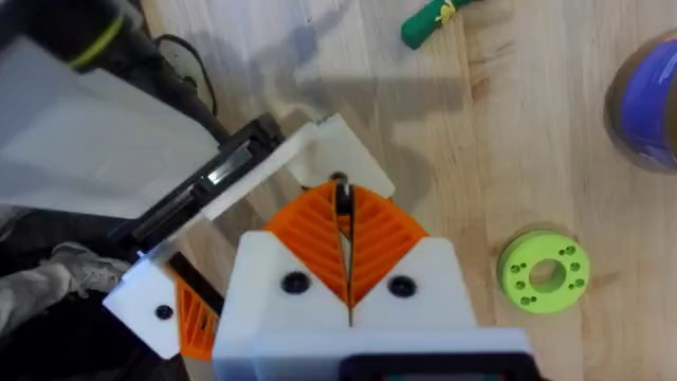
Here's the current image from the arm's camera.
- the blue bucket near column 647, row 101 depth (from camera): 31.3 cm
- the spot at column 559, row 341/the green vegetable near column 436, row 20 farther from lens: the spot at column 559, row 341
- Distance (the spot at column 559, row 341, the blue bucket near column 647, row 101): 27.4 cm
